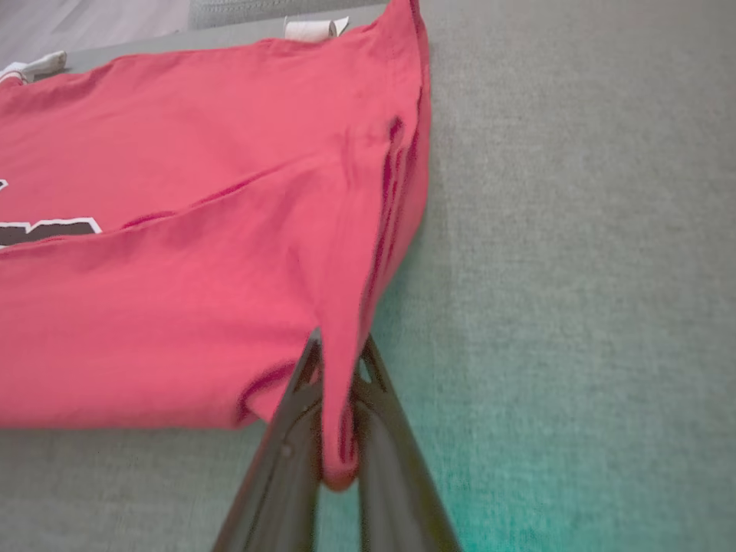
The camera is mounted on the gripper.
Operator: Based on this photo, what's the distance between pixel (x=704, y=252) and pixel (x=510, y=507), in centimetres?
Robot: roughly 10.7cm
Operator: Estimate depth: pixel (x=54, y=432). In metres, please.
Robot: roughly 0.116m
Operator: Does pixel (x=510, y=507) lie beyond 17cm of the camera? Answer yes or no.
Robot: no
